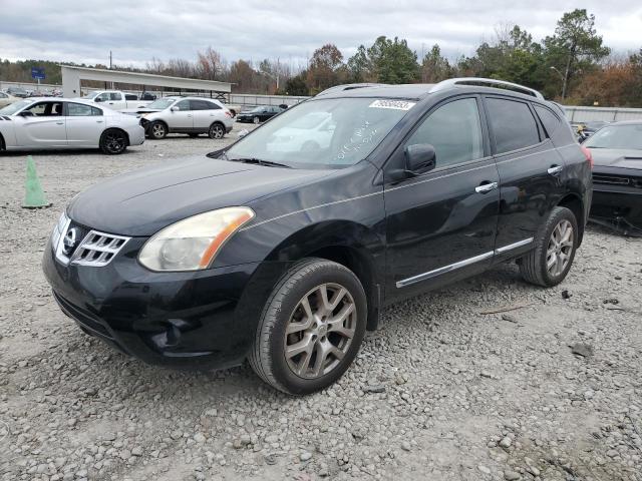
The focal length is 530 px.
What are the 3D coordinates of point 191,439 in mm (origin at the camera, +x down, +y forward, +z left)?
(997, 2643, 650)

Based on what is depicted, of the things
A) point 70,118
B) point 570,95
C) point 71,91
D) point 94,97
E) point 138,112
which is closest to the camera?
point 70,118

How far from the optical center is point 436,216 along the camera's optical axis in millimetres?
3469

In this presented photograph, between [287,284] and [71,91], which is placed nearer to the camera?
[287,284]

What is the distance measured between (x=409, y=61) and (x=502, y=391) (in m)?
82.2

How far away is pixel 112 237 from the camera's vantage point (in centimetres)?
264

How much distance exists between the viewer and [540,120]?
4.70 metres

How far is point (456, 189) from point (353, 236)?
1.01 meters

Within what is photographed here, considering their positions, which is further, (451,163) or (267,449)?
(451,163)

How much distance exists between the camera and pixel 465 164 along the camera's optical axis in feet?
12.4

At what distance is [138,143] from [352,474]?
45.7ft

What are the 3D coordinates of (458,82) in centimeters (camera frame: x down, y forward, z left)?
(-121, 405, -106)

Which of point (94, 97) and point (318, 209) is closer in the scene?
point (318, 209)

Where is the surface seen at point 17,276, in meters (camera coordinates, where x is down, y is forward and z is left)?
(0.32, 4.75, 2.73)

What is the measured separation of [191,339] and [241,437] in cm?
58

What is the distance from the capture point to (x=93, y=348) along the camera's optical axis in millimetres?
3473

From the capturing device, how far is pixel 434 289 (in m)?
3.70

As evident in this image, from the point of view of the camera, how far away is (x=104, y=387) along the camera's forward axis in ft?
9.98

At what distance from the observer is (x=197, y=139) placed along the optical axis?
67.8 ft

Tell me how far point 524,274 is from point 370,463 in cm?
295

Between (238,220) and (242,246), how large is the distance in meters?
0.14

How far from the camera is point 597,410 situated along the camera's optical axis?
9.79 feet

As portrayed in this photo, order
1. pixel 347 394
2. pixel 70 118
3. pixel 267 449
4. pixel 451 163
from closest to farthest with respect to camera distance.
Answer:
1. pixel 267 449
2. pixel 347 394
3. pixel 451 163
4. pixel 70 118
